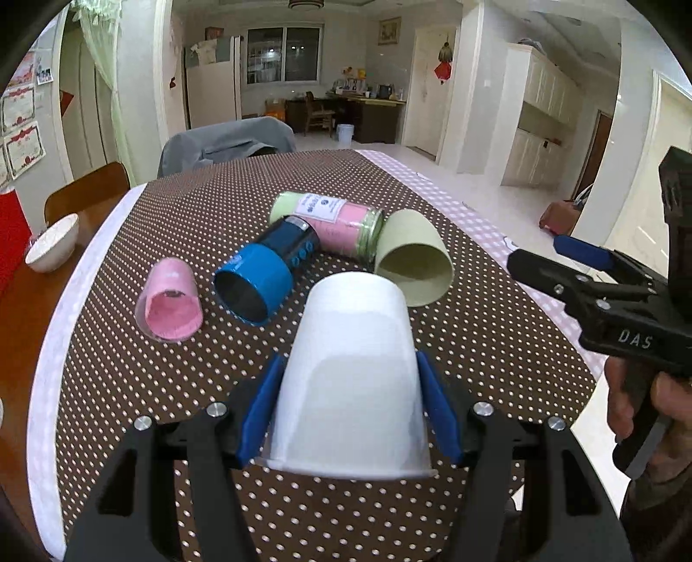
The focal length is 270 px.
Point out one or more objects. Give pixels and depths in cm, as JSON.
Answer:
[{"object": "white cup", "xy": [353, 381], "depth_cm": 8.8}]

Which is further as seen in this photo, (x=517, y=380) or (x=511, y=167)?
(x=511, y=167)

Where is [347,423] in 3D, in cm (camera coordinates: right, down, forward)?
(0.0, 4.3, 7.8)

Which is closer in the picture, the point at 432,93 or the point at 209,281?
the point at 209,281

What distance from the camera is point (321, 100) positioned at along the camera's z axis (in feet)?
11.937

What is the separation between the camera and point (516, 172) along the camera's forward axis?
9.206 ft

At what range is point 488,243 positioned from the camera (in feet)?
1.298

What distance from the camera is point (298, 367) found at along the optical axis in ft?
0.315

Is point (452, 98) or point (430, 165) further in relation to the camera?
point (430, 165)

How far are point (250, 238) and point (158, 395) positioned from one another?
24.2 centimetres

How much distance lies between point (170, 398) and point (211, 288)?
5.43 inches

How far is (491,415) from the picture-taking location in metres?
0.068

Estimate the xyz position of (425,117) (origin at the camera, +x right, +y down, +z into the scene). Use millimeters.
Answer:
(1134, -2528, 3204)

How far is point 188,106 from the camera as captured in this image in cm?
240.1

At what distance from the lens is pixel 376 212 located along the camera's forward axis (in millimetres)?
292

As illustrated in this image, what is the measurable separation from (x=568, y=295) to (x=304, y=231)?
0.780ft

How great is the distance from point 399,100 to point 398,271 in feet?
13.296

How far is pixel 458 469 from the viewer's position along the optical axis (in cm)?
15.8
